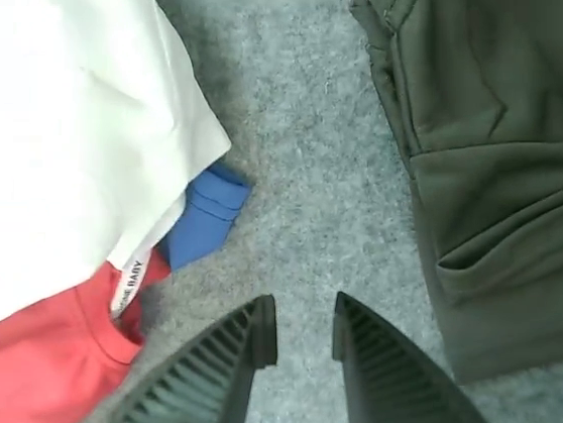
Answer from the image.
The camera is separated from the blue shirt near 209,217 by 0.207 m.
The camera is separated from the olive shirt near 505,141 by 0.198 m.
The camera is separated from the white shirt near 61,141 by 0.148 m.
The camera is separated from the red shirt near 42,374 by 0.209 m.
From the image, the width of the blue shirt near 209,217 is estimated at 0.022 m.
Along its longest axis, the blue shirt near 209,217 measures 0.055 m.
